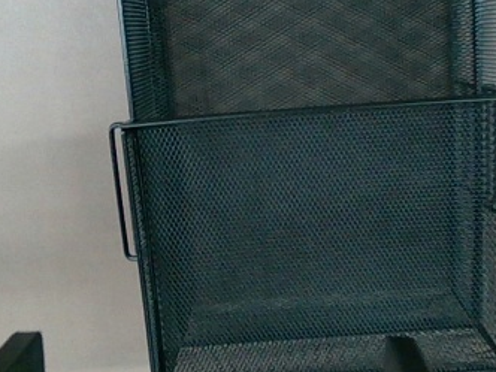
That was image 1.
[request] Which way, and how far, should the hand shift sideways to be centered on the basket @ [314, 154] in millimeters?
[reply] right: 62
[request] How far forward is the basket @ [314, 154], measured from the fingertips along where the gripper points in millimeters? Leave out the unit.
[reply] 333
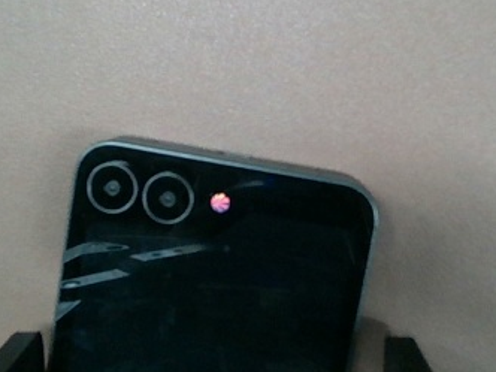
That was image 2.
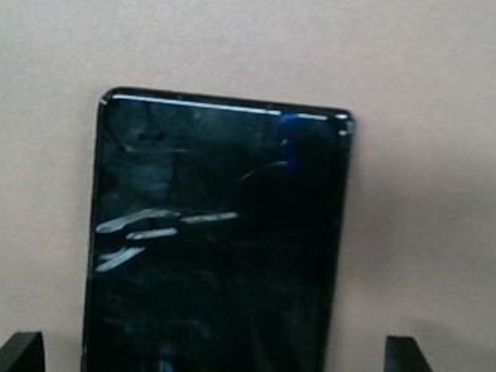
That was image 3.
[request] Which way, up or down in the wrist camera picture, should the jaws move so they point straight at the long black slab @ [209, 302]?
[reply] up
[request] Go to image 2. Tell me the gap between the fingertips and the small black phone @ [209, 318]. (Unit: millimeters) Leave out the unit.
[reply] 31
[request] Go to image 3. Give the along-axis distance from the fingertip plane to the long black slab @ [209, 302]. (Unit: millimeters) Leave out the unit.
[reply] 6
